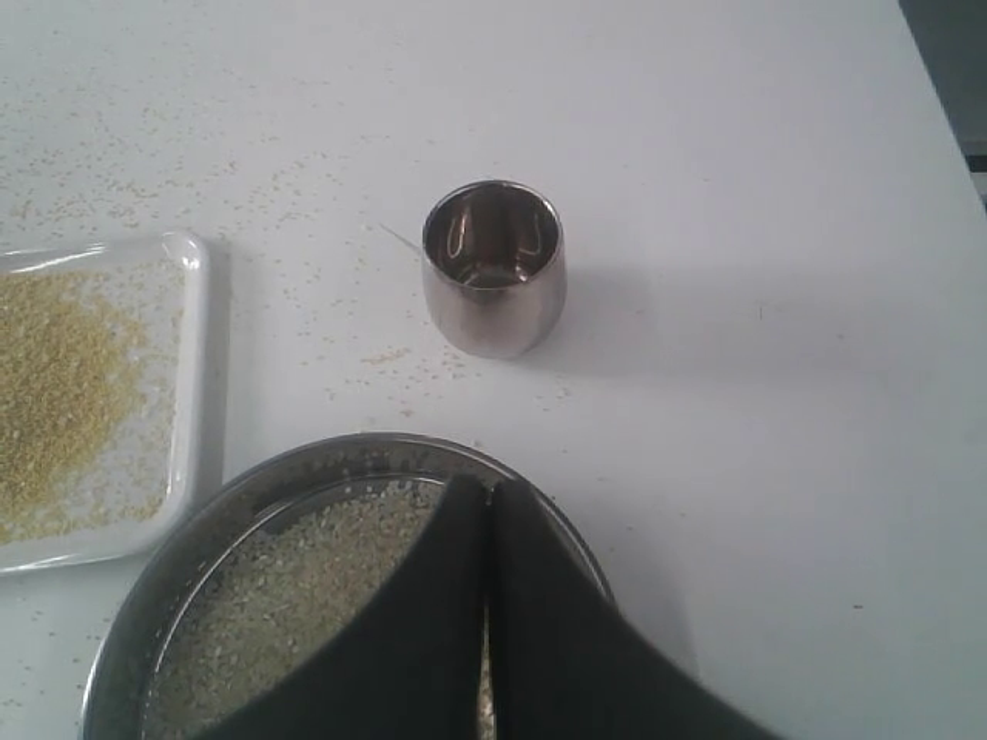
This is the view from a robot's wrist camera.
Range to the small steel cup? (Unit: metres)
0.407 meters.
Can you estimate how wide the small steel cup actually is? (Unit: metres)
0.067 meters.
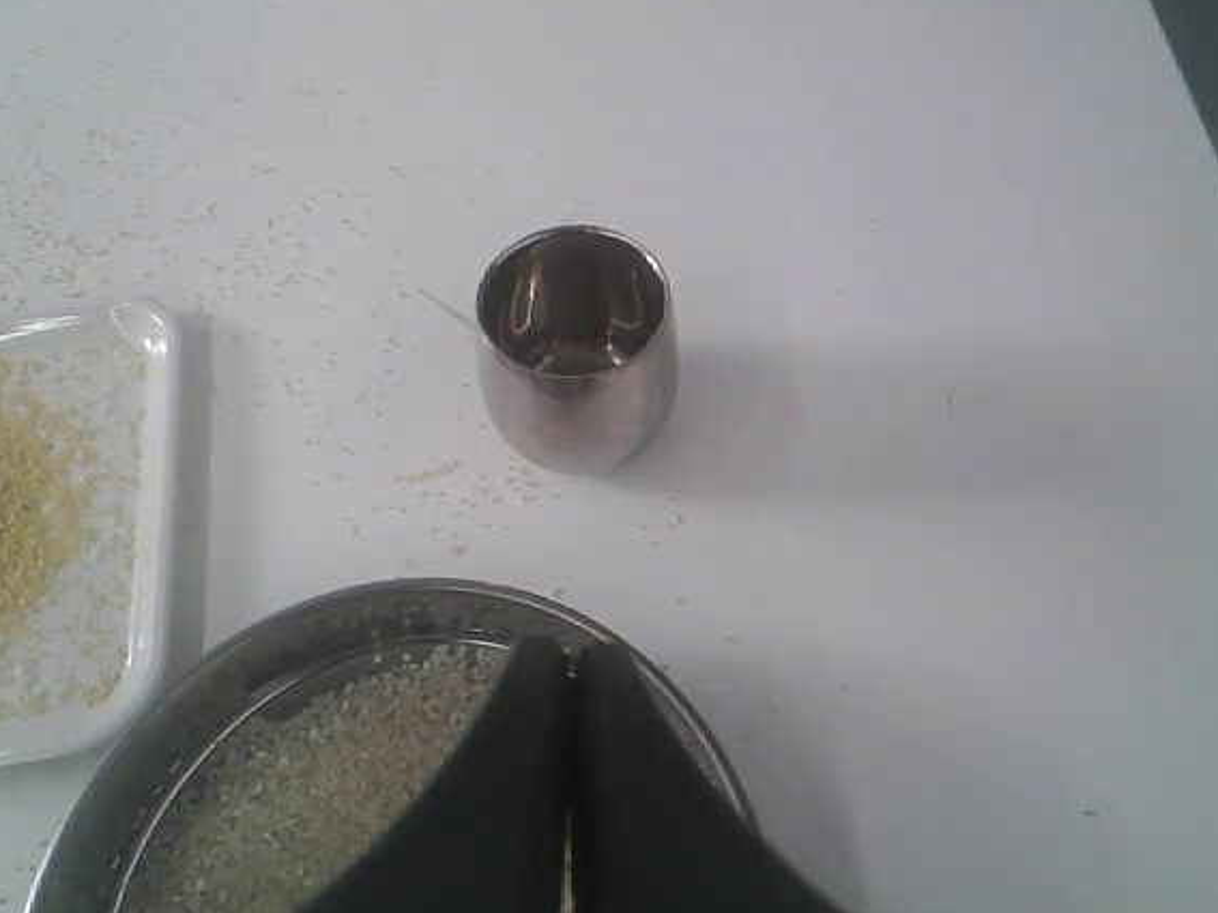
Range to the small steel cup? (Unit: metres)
0.405 meters.
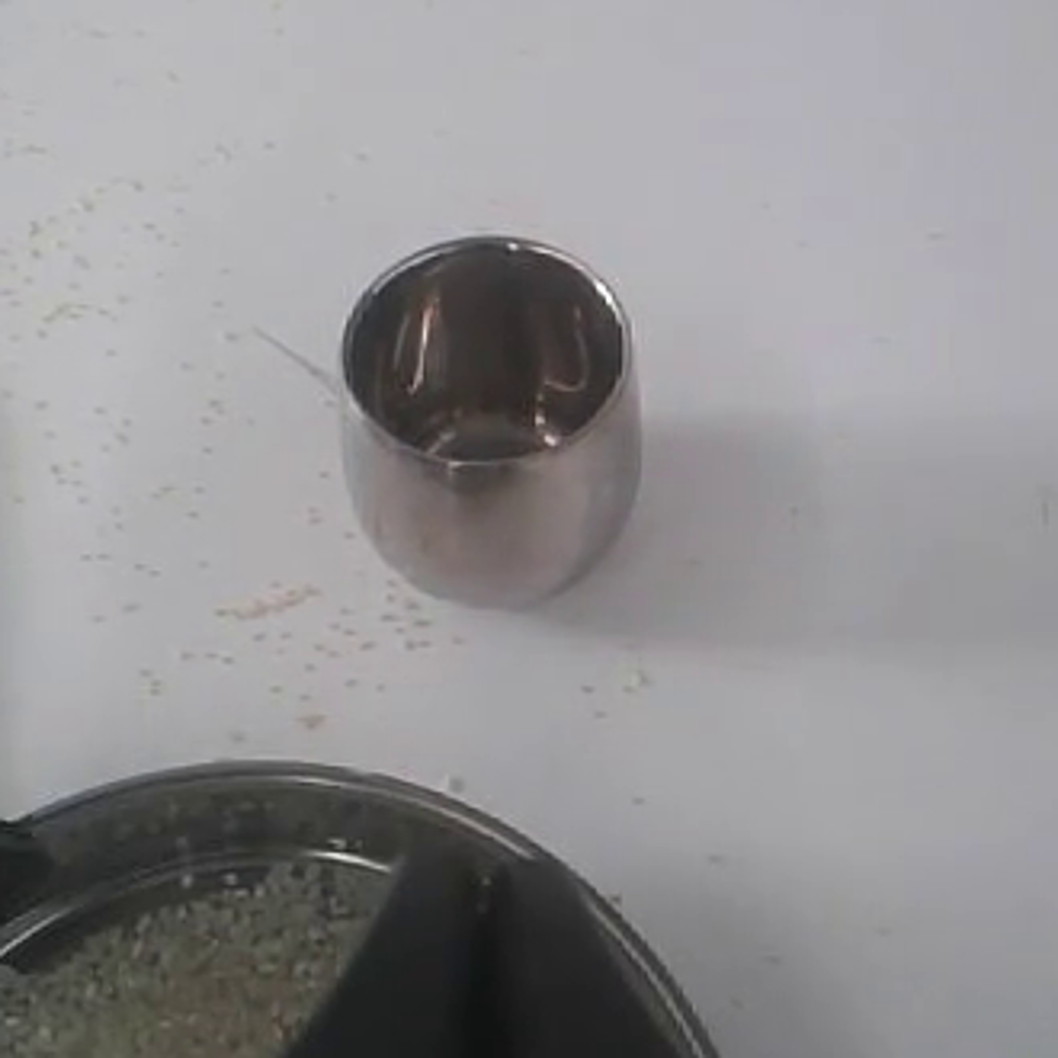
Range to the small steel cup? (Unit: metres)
0.408 meters.
